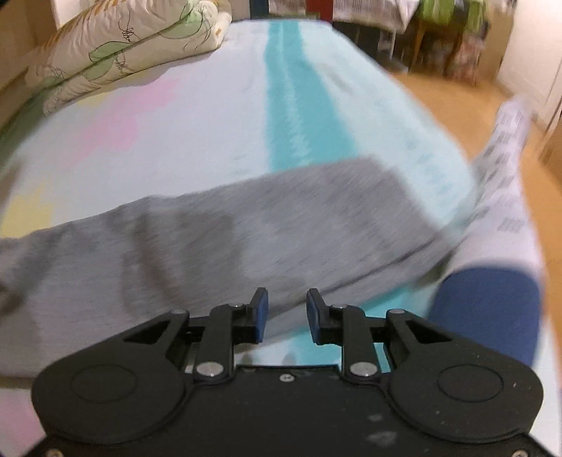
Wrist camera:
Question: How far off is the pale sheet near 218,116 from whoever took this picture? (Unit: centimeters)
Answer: The pale sheet near 218,116 appears at a camera distance of 37.8 centimeters.

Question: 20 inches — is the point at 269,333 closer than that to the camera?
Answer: Yep

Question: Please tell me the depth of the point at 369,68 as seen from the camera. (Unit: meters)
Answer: The point at 369,68 sits 0.506 meters from the camera.

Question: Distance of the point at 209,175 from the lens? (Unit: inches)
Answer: The camera is separated from the point at 209,175 by 11.8 inches.

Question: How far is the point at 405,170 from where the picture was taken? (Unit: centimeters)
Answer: Seen from the camera, the point at 405,170 lies at a depth of 29.7 centimeters.

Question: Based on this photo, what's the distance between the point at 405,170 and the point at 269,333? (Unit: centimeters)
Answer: The Euclidean distance from the point at 405,170 to the point at 269,333 measures 24.8 centimeters.

